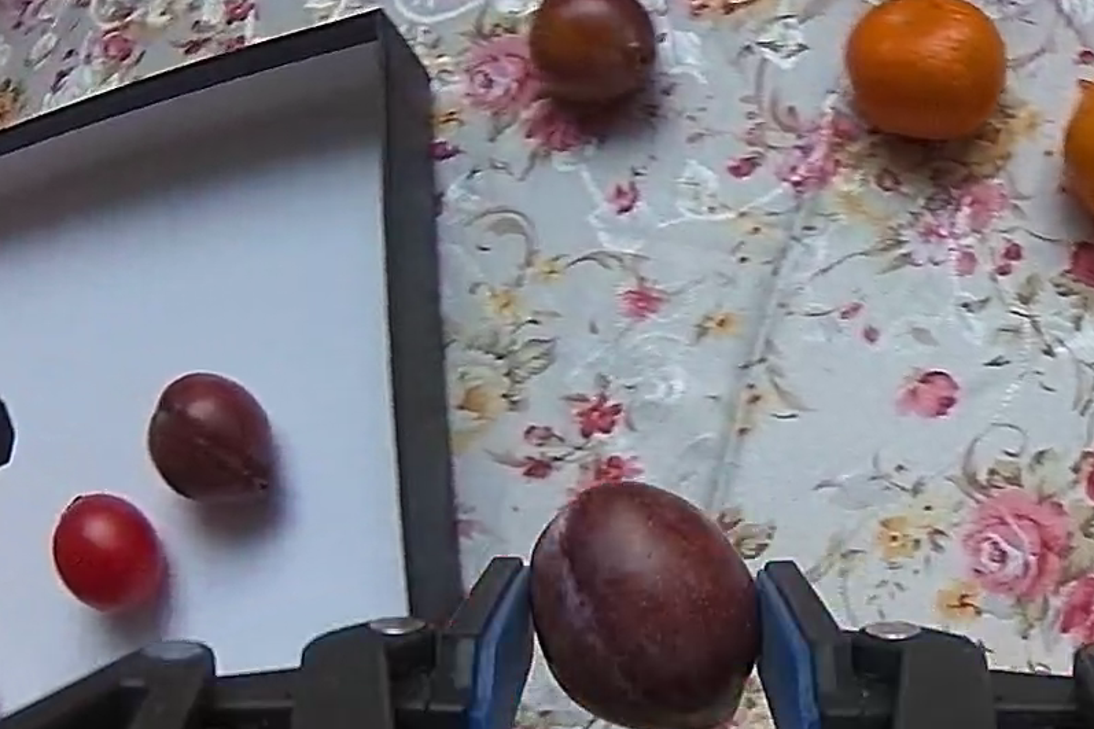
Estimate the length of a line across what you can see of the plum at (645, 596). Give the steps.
Physical size ≈ 3.0 cm
Opposite edges: (618, 722), (668, 493)
Size in the image = √((668 - 618)² + (722 - 493)²) = 234 px
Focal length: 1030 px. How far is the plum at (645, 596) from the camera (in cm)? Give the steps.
Distance = focal length · physical size / size in the image = 1030 · 3.0 / 234 = 13.2 cm
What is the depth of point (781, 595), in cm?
11.7
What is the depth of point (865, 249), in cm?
26.5
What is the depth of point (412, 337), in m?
0.249
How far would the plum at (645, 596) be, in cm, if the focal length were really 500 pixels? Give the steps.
Distance = focal length · physical size / size in the image = 500 · 3.0 / 234 = 6.4 cm
